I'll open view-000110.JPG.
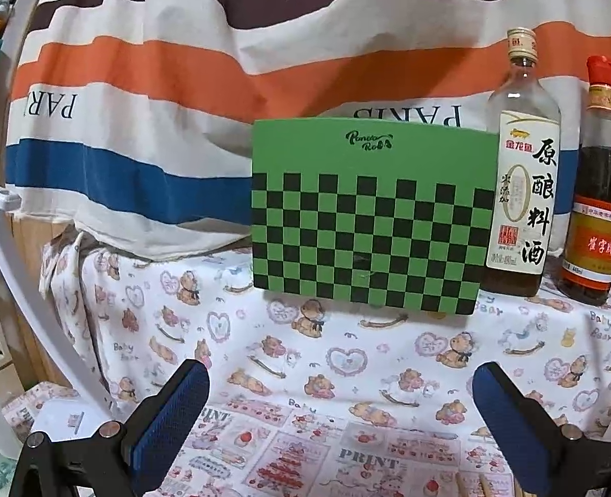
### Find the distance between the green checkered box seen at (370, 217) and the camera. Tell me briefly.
Maybe 0.209m.

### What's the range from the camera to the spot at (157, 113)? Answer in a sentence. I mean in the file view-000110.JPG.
It's roughly 0.272m from the lens.

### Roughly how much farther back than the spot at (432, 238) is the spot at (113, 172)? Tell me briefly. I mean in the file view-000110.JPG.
Just about 0.096m.

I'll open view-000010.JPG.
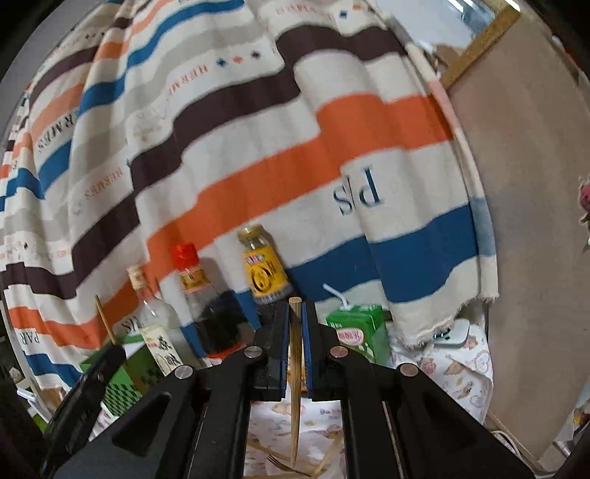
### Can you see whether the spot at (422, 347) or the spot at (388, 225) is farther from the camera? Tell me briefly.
the spot at (422, 347)

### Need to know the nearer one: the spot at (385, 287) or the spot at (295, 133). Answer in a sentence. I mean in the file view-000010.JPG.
That's the spot at (385, 287).

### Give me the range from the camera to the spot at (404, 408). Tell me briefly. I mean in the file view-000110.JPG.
Somewhere near 0.261m.

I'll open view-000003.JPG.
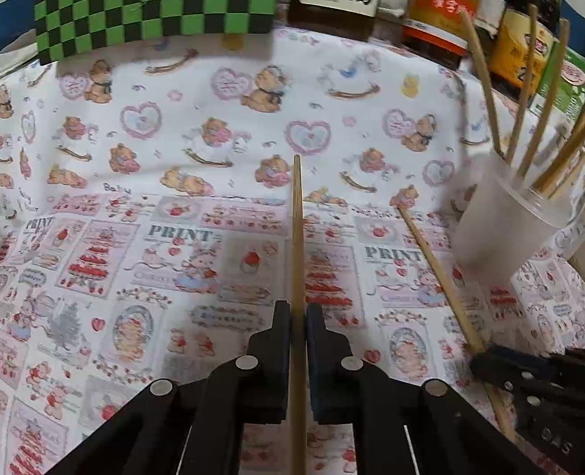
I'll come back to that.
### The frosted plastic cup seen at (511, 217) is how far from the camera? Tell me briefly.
Around 0.161m.

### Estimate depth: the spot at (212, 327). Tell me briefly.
0.155m.

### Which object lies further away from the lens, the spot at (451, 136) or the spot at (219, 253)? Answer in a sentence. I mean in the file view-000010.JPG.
My answer is the spot at (219, 253).

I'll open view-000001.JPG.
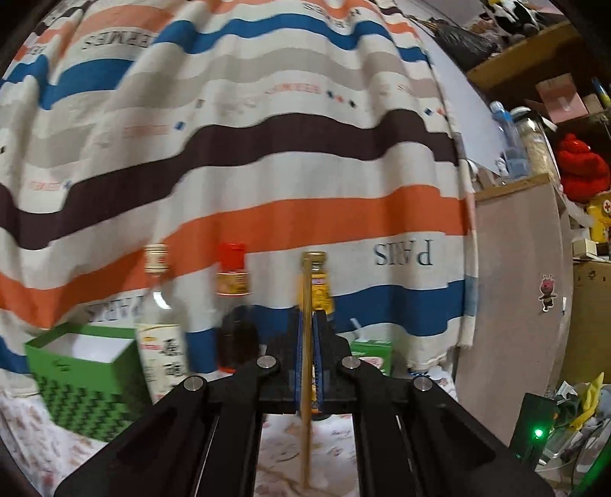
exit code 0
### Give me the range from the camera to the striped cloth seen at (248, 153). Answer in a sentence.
The striped cloth seen at (248, 153) sits about 0.314m away.

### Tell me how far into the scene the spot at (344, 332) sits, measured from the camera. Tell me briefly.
Around 0.358m.

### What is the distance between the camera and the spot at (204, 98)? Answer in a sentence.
It's roughly 0.270m from the lens.

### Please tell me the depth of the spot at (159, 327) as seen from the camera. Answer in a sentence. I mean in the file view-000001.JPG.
It's roughly 0.231m from the lens.

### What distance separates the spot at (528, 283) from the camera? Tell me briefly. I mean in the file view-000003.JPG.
Roughly 0.215m.

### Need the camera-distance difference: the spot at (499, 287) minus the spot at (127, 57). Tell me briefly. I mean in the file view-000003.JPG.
Around 0.069m deeper.

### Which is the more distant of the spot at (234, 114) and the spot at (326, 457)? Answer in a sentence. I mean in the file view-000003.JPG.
I'd go with the spot at (234, 114).

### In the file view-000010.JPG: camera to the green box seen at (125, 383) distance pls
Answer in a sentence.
Its depth is about 0.234m.

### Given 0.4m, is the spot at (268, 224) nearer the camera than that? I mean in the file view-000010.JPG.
Yes.

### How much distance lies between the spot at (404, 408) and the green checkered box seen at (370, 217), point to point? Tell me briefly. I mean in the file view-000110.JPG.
0.189m

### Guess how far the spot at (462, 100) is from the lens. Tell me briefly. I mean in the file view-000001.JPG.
0.367m.

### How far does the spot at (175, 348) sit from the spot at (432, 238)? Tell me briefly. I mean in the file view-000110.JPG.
0.302m or so.

